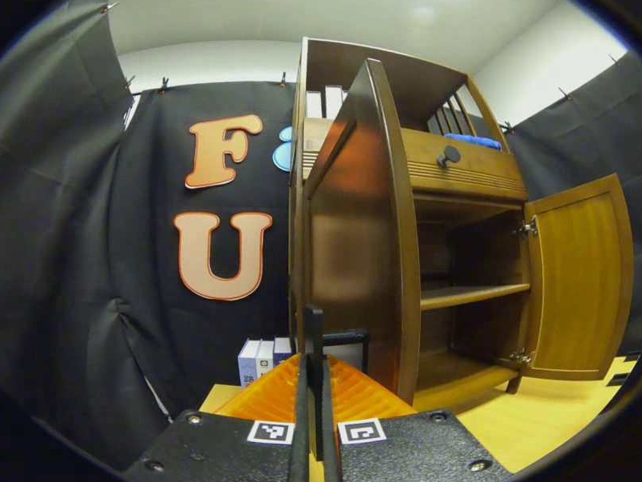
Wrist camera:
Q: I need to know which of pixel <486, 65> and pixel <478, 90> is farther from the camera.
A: It's pixel <486, 65>.
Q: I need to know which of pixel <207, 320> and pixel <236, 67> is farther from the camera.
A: It's pixel <236, 67>.
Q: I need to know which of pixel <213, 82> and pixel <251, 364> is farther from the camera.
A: It's pixel <213, 82>.
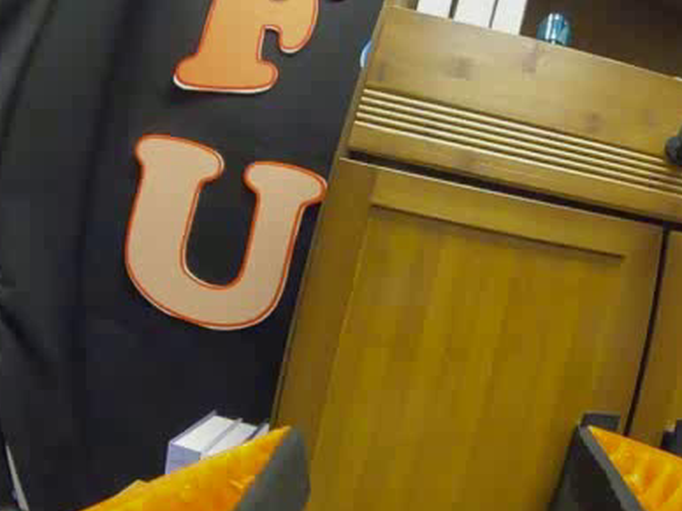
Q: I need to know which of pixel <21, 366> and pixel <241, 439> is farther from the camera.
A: It's pixel <21, 366>.
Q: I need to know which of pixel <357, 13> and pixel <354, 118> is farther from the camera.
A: It's pixel <357, 13>.
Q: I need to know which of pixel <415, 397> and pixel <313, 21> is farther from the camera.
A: It's pixel <313, 21>.
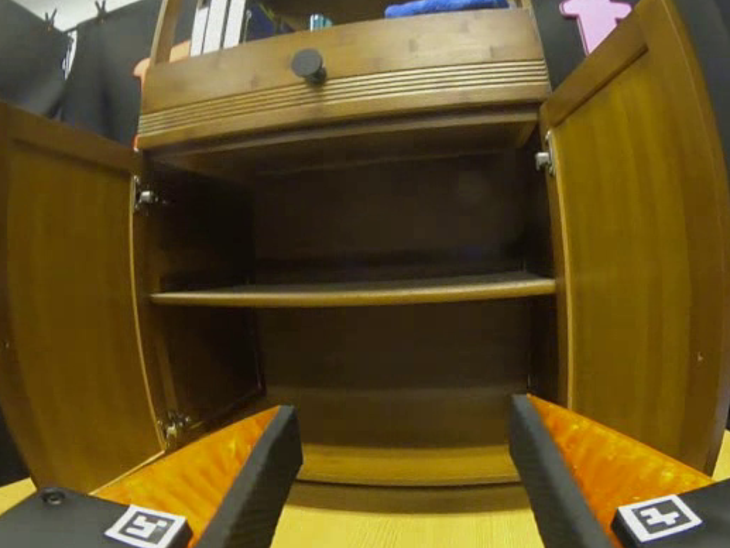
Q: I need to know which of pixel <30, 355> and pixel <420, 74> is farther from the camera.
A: It's pixel <420, 74>.
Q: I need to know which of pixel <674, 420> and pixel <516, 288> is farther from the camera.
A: It's pixel <516, 288>.
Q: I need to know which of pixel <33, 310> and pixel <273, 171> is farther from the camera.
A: It's pixel <273, 171>.
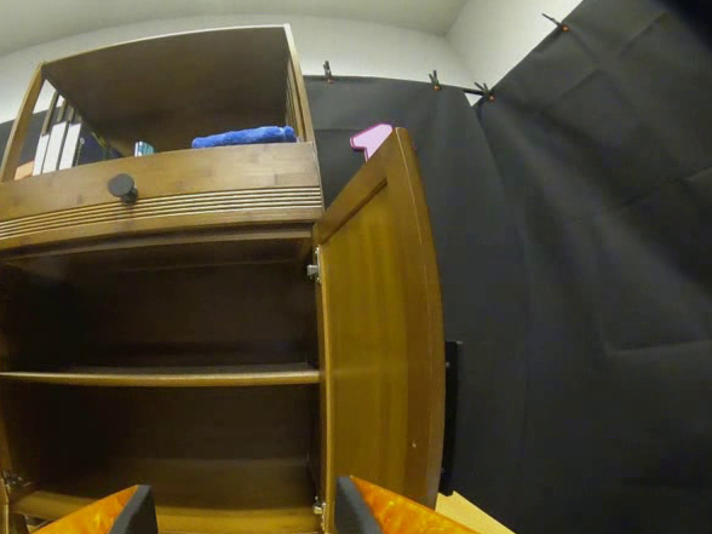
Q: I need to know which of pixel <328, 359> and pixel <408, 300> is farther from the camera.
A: It's pixel <328, 359>.
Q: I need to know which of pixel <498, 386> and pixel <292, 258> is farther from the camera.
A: It's pixel <498, 386>.
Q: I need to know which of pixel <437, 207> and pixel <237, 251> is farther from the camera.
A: It's pixel <437, 207>.
